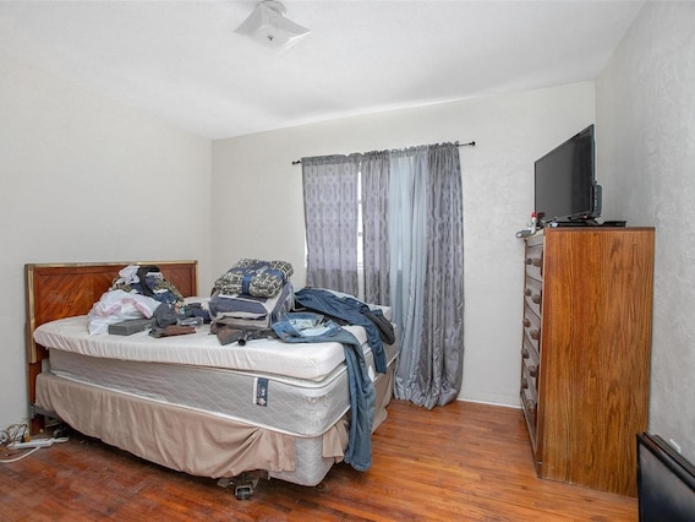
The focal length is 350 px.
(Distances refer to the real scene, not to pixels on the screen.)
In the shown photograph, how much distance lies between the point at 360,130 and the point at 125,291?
2.51m

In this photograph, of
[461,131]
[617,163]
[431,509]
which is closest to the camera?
[431,509]

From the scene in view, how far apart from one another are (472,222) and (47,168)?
339 centimetres

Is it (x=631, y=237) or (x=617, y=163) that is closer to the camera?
(x=631, y=237)

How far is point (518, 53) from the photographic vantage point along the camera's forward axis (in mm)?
2367

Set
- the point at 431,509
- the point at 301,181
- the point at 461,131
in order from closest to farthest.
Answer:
1. the point at 431,509
2. the point at 461,131
3. the point at 301,181

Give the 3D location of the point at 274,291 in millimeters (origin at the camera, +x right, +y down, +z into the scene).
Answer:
(-487, 198, 2279)

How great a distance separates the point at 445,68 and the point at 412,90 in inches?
15.3

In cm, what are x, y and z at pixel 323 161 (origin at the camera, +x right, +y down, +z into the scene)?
(-25, -101, 351)

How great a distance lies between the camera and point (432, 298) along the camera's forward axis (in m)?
3.10

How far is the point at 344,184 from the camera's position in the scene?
344 cm

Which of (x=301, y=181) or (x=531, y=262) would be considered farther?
(x=301, y=181)

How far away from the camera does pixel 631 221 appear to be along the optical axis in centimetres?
208

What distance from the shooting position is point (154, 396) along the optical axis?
1.98 meters

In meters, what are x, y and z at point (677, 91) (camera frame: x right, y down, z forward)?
(1.47, -0.76, 1.61)

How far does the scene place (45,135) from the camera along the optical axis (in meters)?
2.47

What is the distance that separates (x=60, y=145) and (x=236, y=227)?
1.79m

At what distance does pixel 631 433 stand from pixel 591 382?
29cm

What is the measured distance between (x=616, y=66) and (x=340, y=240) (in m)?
2.39

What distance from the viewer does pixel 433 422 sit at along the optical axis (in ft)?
8.91

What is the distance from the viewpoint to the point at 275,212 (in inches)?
151

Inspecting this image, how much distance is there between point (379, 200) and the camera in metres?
3.29

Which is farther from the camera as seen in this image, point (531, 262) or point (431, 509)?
point (531, 262)
